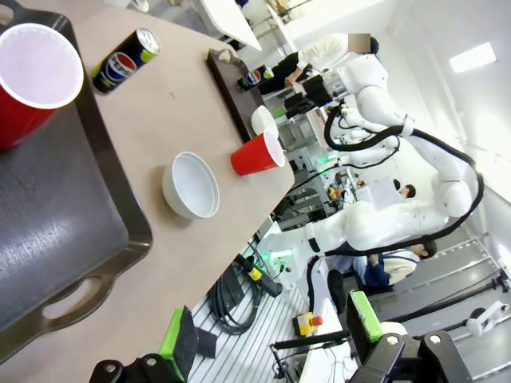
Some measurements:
If the camera panned right, would the tray seen at (x=75, y=225)'s distance from the centre of the view grow?
yes
Suppose the lens faces north horizontally: is the tray seen at (x=75, y=225) more to the west or east of the image centre?
west
